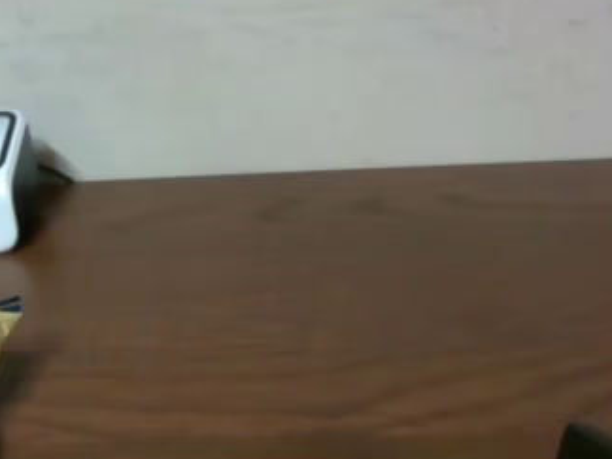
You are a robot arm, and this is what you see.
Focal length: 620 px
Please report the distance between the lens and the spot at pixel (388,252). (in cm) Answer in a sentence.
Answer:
From the look of it, the spot at pixel (388,252) is 47.9 centimeters from the camera.
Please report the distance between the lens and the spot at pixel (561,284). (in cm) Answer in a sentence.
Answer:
From the look of it, the spot at pixel (561,284) is 43.9 centimeters from the camera.
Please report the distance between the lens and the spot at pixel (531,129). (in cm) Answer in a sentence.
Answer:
From the look of it, the spot at pixel (531,129) is 61.8 centimeters from the camera.
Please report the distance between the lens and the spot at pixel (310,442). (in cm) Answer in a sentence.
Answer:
From the look of it, the spot at pixel (310,442) is 30.9 centimeters from the camera.
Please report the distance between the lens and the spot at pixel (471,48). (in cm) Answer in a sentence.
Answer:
From the look of it, the spot at pixel (471,48) is 57.7 centimeters from the camera.
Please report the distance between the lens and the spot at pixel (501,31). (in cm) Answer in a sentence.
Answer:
From the look of it, the spot at pixel (501,31) is 57.2 centimeters from the camera.
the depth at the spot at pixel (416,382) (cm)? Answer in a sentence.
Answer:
The camera is separated from the spot at pixel (416,382) by 34.9 centimeters.
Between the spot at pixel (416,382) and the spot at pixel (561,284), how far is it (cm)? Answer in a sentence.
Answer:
The actual distance between the spot at pixel (561,284) and the spot at pixel (416,382) is close to 15.1 centimeters.
